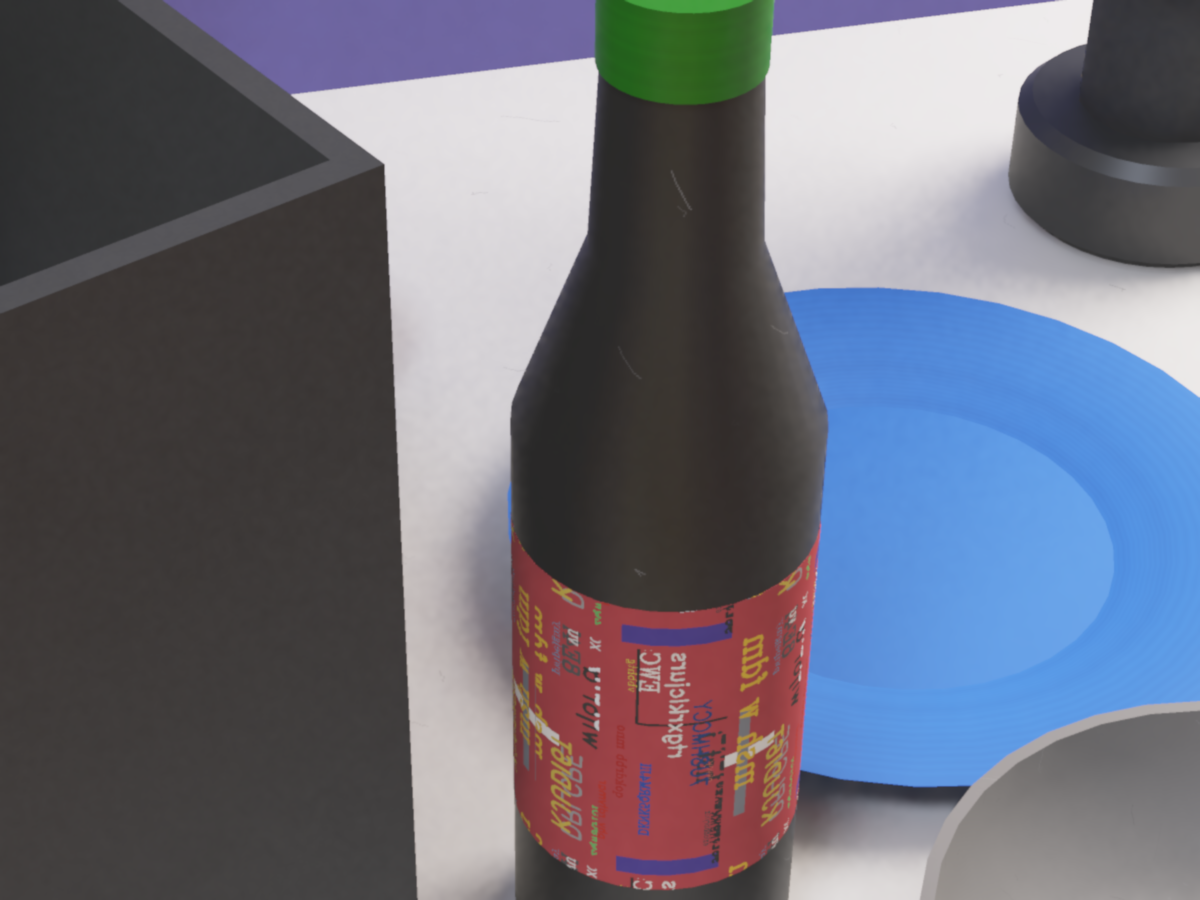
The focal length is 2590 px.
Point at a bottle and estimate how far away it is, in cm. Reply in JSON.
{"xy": [666, 494], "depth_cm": 46.3}
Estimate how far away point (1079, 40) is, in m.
0.885
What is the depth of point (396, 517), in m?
0.445
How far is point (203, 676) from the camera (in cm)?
43.4
